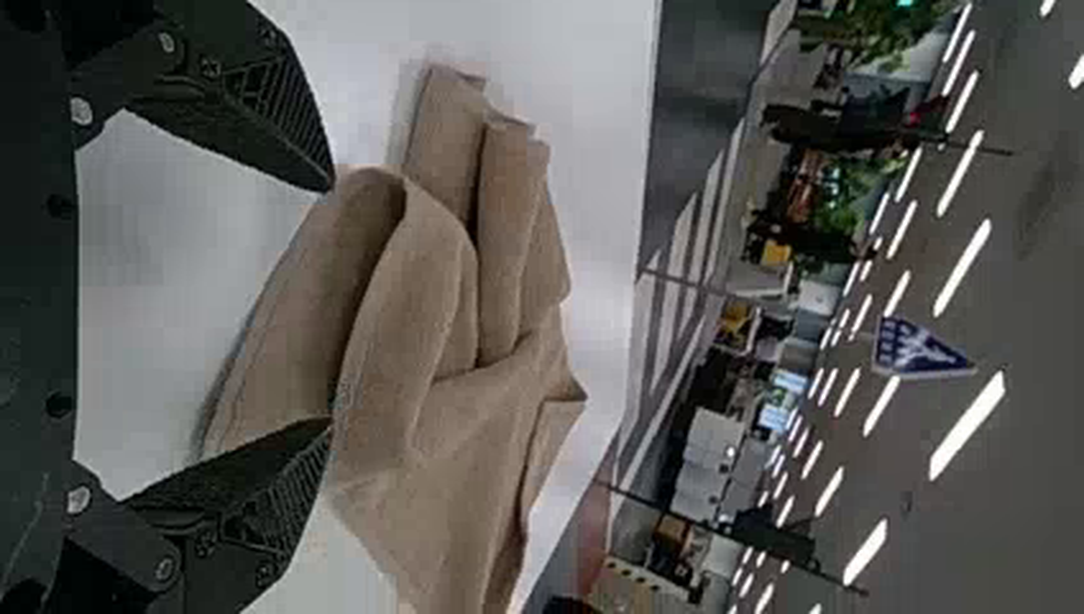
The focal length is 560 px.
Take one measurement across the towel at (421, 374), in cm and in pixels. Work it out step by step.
Physical size ≈ 26.0 cm
Endpoints: (345, 528), (538, 142)
Apparent size = sqrt((538 - 345)^2 + (528 - 142)^2) = 432 px
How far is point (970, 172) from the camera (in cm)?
695.2
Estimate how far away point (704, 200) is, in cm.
548.3
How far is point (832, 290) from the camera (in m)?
10.087
